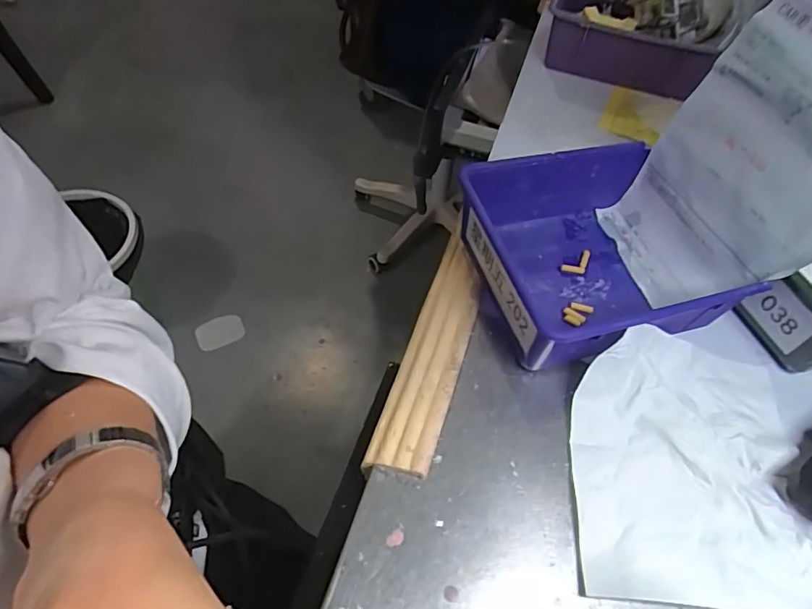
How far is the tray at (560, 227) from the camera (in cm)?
38.2
